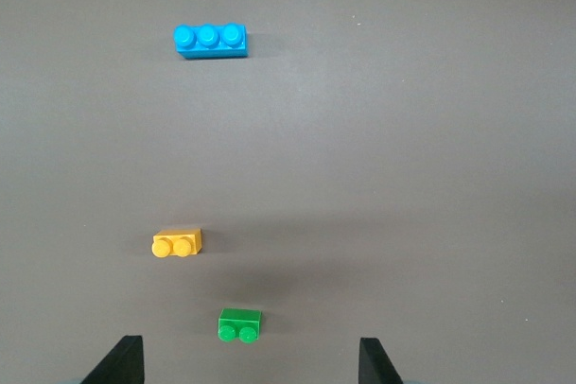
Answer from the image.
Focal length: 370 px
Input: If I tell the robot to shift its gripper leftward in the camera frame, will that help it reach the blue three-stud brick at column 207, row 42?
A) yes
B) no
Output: A
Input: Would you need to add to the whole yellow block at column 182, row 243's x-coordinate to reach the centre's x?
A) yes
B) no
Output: A
